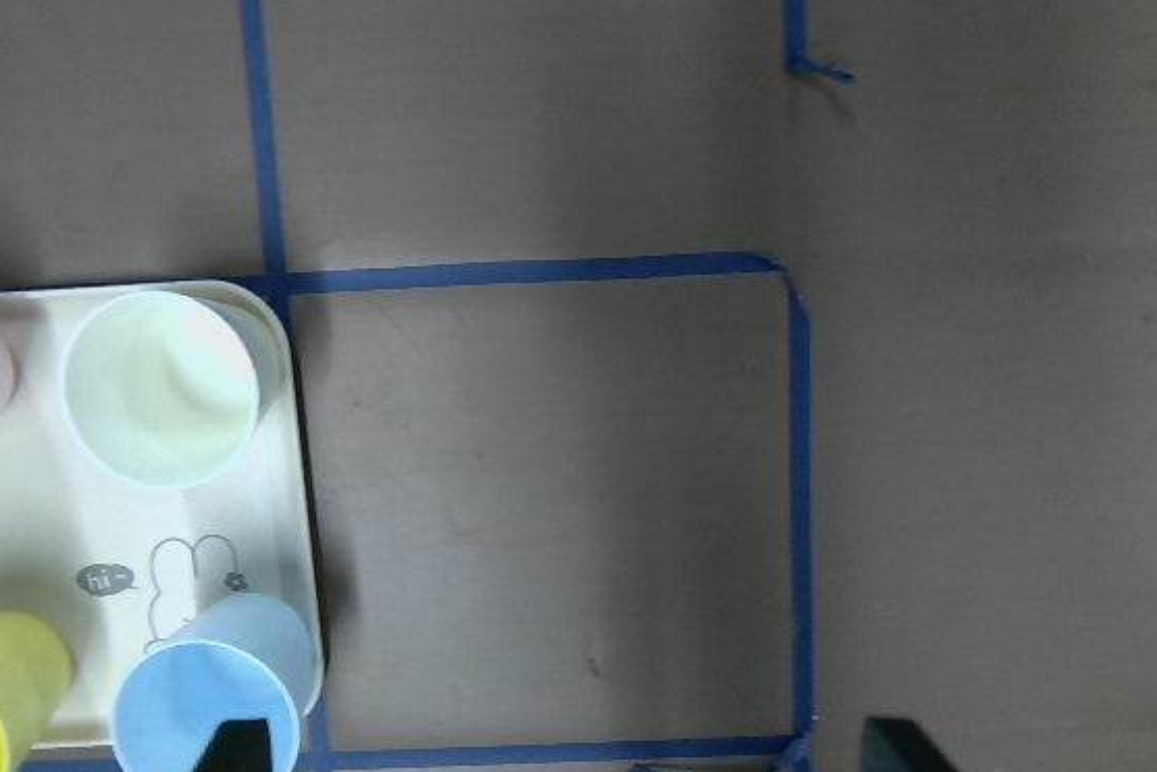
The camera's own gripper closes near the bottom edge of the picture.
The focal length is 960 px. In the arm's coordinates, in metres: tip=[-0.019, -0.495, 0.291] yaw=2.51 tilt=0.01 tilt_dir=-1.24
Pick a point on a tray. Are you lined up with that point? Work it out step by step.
Tray: at (7, 521)
Going straight down, the gripper lands at: (535, 444)
Gap right in the image ≈ -0.254 m
Gap up in the image ≈ -0.034 m
Image right, in the arm's axes = (cos(yaw), sin(yaw)) = (cos(2.51), sin(2.51)) = (-0.807, 0.590)
Image up, in the arm's axes = (-sin(yaw), cos(yaw)) = (-0.590, -0.807)
Move = gap right · image right + gap up · image up = -0.254 · (-0.807, 0.590) + (-0.034) · (-0.590, -0.807) = (0.225, -0.122) m
New position = tip + move = (-0.019, -0.495) + (0.225, -0.122) = (0.206, -0.617) m
Length of the move = √(0.225² + (-0.122)²) = 0.256 m
Lined up (within 0.02 m)? 0.256 ≥ 0.02, so no
